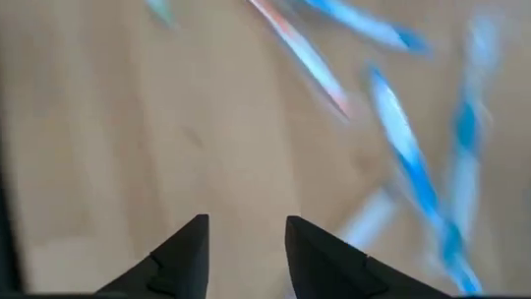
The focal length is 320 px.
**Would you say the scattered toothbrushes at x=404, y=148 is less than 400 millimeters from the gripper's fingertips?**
yes

